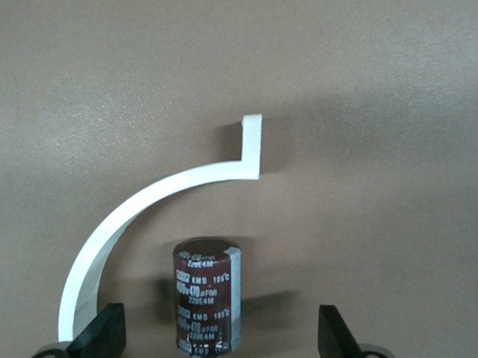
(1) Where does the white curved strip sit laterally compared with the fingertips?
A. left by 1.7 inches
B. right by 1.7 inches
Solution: A.
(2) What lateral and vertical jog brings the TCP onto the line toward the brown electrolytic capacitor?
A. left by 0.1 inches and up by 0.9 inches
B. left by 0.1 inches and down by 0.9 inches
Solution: A.
